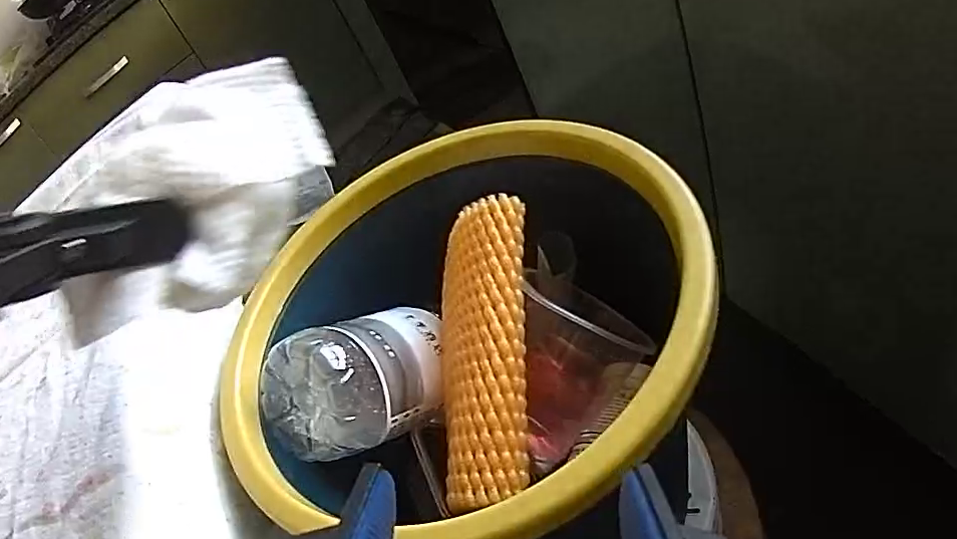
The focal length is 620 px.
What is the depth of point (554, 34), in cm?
77.6
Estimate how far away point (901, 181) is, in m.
0.449
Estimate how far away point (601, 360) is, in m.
0.276
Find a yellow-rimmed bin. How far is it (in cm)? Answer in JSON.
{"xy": [369, 254], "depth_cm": 34.6}
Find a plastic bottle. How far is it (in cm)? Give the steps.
Position in the image: (352, 384)
Edges: (340, 323), (369, 448)
Apparent size = sqrt((369 - 340)^2 + (448 - 323)^2) = 128 px
True size: about 5.7 cm
Distance from the camera = focal length * true size / apparent size = 620 * 5.7 / 128 = 27.6 cm
